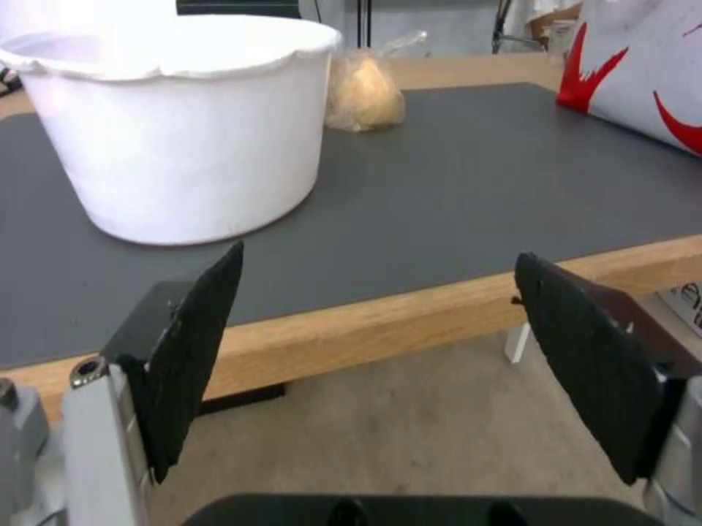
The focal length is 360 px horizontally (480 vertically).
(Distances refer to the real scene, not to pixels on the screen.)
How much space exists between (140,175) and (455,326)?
0.653ft

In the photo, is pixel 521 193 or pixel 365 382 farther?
pixel 365 382

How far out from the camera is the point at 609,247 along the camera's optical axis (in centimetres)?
26.5

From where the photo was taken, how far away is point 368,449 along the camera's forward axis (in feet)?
3.654

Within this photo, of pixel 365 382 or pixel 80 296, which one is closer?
pixel 80 296

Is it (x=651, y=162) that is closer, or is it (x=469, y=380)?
(x=651, y=162)

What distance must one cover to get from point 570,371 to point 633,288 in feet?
0.701

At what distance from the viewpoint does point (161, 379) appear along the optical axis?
0.081 m

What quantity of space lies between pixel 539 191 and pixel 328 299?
22.8 cm

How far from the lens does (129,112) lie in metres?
0.184

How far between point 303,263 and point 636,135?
443 millimetres

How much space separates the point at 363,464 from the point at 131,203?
3.280ft

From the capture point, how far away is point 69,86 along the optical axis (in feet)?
0.590

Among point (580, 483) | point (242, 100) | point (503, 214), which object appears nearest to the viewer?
point (242, 100)

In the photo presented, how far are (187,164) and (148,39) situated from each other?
198 mm

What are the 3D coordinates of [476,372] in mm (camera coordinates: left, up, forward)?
(-467, -294, 1326)

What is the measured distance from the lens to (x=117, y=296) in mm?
208

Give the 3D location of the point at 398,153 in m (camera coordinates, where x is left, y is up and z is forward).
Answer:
(-0.051, 0.091, 0.379)

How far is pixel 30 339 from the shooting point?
183 millimetres

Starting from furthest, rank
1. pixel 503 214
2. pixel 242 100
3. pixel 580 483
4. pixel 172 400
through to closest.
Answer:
pixel 580 483 → pixel 503 214 → pixel 242 100 → pixel 172 400

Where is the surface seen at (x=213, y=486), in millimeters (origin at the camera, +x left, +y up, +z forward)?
(397, -478, 1033)

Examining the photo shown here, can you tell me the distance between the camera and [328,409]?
122.0cm

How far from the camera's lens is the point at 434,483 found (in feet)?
3.403
